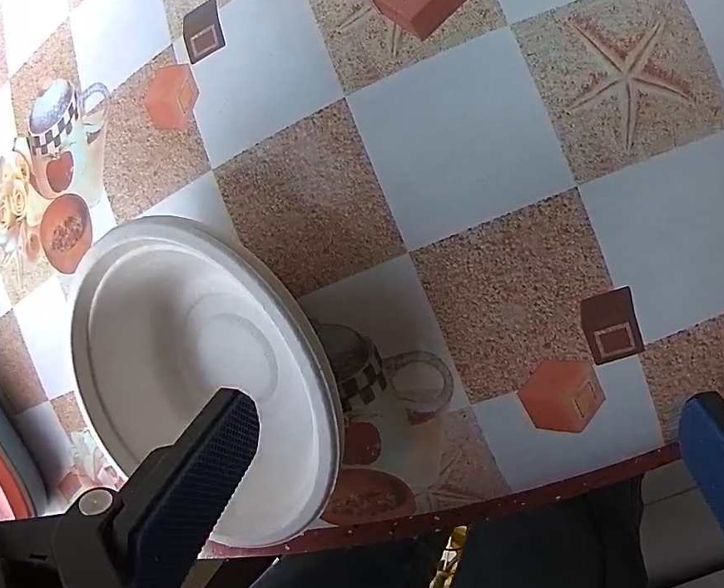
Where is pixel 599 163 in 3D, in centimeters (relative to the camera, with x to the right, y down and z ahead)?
(8.0, -4.4, 15.7)

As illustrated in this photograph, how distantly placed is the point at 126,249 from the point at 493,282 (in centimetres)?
13.7

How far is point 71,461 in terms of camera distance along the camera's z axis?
29.4cm

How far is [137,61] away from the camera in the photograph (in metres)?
0.206

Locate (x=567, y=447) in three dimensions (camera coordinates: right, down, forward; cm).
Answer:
(7.7, 6.2, 18.3)

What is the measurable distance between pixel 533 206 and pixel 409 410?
0.304 feet

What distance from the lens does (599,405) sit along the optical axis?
175 millimetres

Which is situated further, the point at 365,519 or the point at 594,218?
the point at 365,519

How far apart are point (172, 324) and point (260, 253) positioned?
0.057 meters

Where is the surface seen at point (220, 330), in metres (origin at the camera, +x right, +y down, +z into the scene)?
(-0.063, 0.017, 0.221)

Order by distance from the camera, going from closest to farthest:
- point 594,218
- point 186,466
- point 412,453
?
point 186,466, point 594,218, point 412,453

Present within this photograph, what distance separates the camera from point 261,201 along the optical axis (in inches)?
7.93

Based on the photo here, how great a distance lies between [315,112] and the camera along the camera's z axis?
18.5cm

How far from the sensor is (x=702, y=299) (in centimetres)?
15.4

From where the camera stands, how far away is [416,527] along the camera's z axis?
0.217 m

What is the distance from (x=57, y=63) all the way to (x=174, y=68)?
0.093 metres

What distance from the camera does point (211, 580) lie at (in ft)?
2.027

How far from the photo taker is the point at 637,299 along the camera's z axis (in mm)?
163

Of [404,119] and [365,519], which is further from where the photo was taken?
[365,519]

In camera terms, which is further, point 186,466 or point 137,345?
point 137,345

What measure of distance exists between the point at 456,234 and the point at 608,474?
0.115m

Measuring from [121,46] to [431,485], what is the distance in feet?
0.802

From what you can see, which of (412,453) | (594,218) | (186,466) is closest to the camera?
(186,466)
